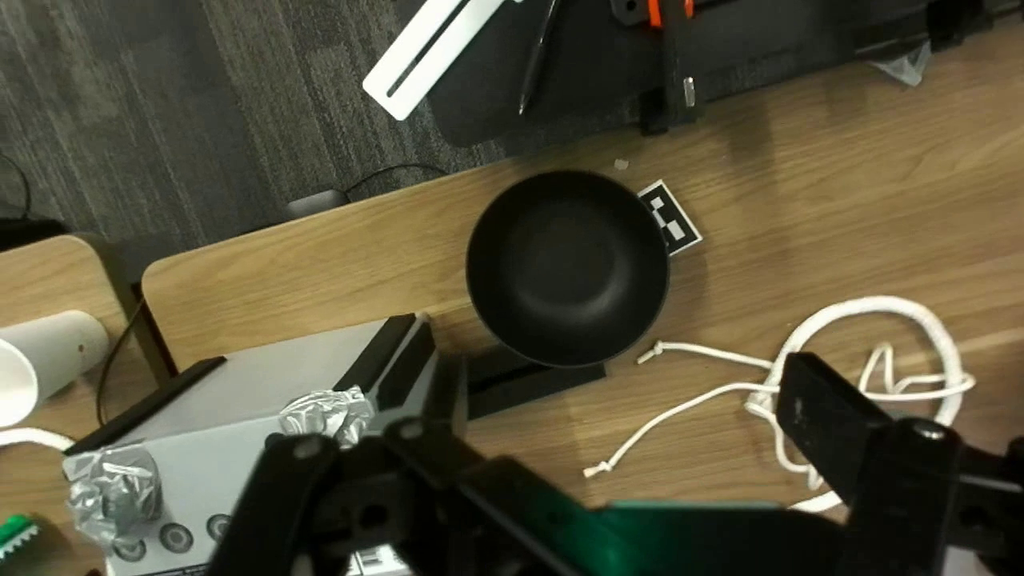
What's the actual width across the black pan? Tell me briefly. I'd put it at 17.3 centimetres.
